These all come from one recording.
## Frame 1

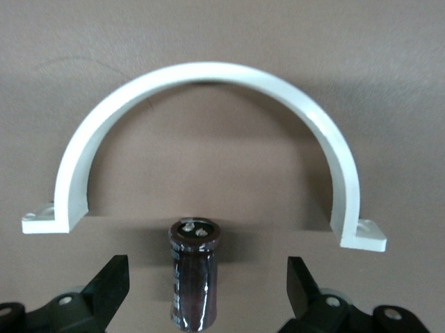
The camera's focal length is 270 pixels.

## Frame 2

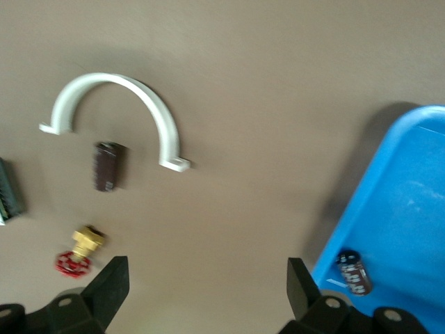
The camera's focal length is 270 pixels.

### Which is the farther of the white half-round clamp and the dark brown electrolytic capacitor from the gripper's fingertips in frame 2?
The white half-round clamp.

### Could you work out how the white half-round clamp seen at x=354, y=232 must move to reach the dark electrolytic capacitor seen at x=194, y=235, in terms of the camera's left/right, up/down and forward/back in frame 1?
Left: 8.8 cm, down: 0.3 cm, forward: 0.7 cm.

